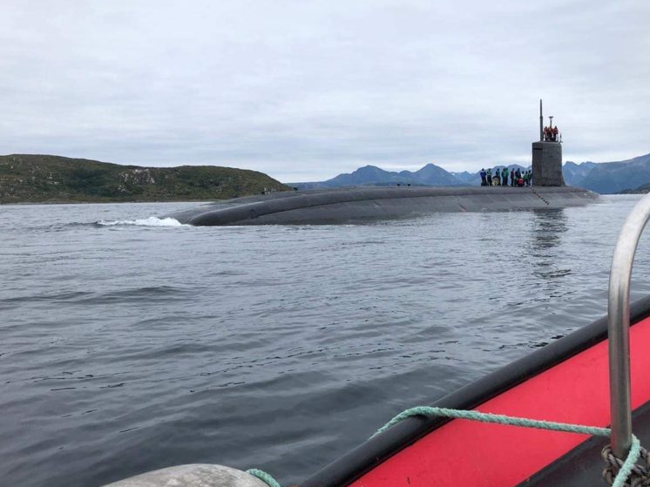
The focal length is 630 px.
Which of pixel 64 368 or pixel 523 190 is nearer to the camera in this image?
pixel 64 368

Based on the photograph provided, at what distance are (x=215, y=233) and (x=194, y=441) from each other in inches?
928

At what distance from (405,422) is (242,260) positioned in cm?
1650

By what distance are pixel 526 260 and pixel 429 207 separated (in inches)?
883

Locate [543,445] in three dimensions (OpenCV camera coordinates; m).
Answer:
(1.06, 0.99, 2.98)

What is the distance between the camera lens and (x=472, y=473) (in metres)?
2.77

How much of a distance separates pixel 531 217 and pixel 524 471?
3540cm

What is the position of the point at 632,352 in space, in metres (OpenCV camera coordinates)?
(1.64, 0.58, 3.24)

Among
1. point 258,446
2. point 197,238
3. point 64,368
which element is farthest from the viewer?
point 197,238

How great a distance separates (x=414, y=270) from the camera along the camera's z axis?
1642cm

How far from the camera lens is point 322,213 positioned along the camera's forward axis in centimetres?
3605

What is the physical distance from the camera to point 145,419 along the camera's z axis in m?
6.63

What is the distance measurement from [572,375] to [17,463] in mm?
4987

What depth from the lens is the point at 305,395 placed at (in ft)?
23.4

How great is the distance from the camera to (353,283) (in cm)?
1461

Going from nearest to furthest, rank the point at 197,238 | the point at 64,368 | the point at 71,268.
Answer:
the point at 64,368 < the point at 71,268 < the point at 197,238

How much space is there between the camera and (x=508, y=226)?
30143mm

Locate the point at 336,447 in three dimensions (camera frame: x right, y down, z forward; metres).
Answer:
(0.11, 1.89, 5.78)

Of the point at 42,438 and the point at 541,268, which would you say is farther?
the point at 541,268

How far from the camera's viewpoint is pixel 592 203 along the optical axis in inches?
2085

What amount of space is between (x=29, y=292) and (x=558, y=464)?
47.0 ft

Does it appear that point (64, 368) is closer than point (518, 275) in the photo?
Yes

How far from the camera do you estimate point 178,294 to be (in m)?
13.9
